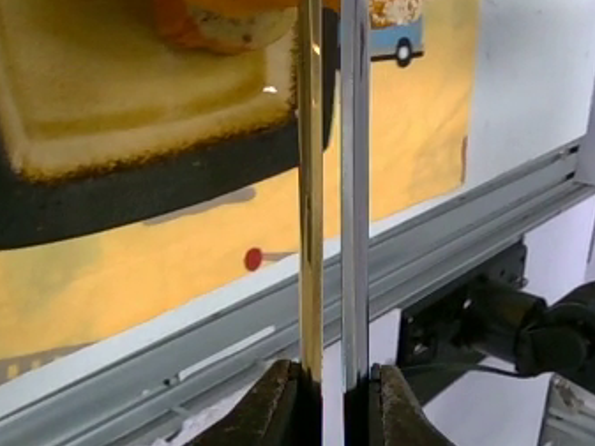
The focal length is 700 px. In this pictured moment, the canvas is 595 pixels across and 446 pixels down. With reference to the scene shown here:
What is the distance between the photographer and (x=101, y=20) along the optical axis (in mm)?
287

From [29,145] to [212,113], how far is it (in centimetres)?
8.9

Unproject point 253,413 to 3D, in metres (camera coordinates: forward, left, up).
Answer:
(0.110, 0.007, -0.031)

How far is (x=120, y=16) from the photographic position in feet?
0.962

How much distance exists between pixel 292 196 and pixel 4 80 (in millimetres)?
176

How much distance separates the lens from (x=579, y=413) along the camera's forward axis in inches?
32.59

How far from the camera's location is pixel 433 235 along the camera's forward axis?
54.2cm

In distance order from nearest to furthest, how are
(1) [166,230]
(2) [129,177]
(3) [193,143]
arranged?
1. (2) [129,177]
2. (3) [193,143]
3. (1) [166,230]

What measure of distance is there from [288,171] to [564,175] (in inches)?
17.73

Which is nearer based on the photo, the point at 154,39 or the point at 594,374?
the point at 154,39

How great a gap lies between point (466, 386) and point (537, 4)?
0.346 metres

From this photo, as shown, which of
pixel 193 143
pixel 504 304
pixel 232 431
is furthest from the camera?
pixel 504 304

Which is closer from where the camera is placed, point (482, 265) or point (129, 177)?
point (129, 177)

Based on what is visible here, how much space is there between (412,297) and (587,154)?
38.0cm

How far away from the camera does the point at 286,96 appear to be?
0.359 metres

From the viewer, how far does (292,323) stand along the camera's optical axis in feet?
1.434

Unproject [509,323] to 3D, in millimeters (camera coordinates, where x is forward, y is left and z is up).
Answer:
(546, -172, -81)

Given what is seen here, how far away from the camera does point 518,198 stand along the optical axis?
2.125 ft

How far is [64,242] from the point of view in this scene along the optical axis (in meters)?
0.304

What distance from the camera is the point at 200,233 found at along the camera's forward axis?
358mm

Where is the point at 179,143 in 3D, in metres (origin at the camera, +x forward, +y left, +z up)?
(0.318, 0.051, 0.034)

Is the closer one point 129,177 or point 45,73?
point 45,73

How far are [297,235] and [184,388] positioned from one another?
10.9 centimetres
